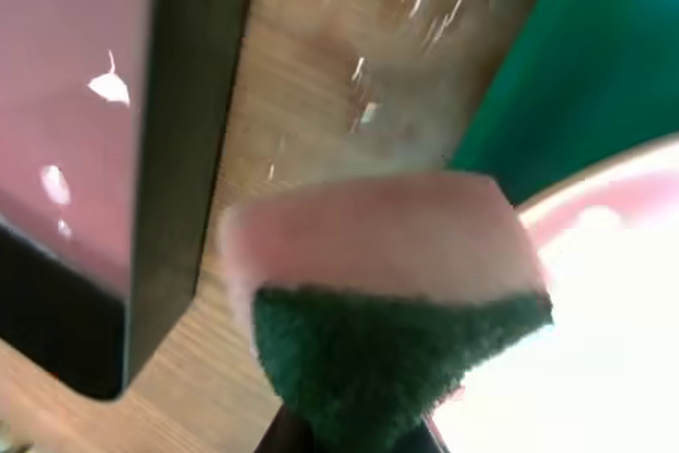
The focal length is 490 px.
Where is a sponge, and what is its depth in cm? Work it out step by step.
Location: (386, 287)
Edge pixels: (335, 183), (442, 396)
Span in the image = √((442 − 335)² + (396 − 183)²) = 238 px
True span ≈ 3.9 cm
Distance = focal length × true span / span in the image = 490 × 3.9 / 238 = 8.0 cm
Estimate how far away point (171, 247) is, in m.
0.153
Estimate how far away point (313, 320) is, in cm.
7.1
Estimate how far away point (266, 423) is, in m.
0.210
